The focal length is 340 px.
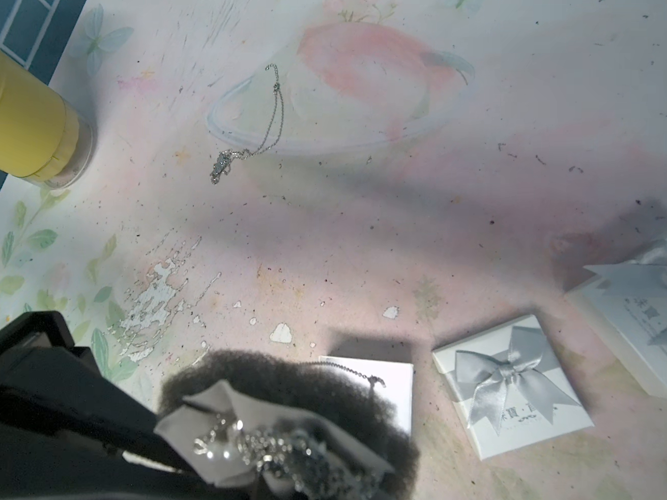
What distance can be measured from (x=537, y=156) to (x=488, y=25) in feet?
0.42

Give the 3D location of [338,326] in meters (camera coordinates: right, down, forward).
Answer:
(0.002, 0.065, 0.310)

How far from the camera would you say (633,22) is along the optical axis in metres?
0.34

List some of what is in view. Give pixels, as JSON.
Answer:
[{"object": "thin silver necklace", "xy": [261, 449]}]

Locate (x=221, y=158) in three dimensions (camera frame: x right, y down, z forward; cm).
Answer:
(-12.7, -9.5, 37.6)

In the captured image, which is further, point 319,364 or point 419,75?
point 419,75

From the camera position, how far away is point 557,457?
0.870 feet

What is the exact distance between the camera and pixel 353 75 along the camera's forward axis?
37.0 cm

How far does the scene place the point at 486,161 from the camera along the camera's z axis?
32.6 cm

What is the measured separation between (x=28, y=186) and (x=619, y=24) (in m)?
0.67

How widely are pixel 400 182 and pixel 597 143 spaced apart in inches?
5.81

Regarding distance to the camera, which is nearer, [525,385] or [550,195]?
[525,385]

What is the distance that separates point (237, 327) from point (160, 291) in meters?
0.10

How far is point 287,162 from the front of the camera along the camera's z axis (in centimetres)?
36.0

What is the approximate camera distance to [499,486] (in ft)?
0.87

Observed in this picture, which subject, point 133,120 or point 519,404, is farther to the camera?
point 133,120

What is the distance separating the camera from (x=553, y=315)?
0.947 feet

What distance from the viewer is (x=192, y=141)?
0.39 meters
